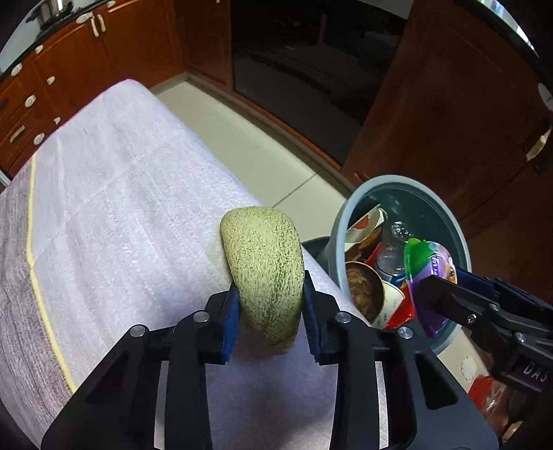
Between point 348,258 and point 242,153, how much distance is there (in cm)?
63.0

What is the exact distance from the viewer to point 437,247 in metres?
0.094

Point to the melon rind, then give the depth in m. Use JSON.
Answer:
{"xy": [264, 273], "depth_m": 0.103}

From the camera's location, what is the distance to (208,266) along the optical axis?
121mm

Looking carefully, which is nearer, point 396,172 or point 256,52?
point 396,172

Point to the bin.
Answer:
(460, 235)

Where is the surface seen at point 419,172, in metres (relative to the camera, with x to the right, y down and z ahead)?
(0.368, -0.130, 0.419)

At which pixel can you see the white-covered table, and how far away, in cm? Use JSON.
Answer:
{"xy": [114, 194], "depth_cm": 13.7}

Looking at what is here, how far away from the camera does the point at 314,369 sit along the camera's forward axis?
9.9cm

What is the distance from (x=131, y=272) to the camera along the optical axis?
4.48 inches

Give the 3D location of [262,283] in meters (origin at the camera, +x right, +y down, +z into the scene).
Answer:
(-0.004, 0.028, 0.101)

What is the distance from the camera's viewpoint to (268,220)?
118 mm

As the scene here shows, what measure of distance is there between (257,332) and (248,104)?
2.907 ft

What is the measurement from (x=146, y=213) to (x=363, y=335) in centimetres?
14.7

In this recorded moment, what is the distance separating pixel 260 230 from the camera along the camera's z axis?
11.5 centimetres

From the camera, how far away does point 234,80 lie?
748 millimetres

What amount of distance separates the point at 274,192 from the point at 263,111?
1.119ft

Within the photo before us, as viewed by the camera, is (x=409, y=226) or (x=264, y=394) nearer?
(x=264, y=394)

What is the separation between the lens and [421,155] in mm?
388

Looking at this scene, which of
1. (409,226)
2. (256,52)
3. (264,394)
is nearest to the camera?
(264,394)
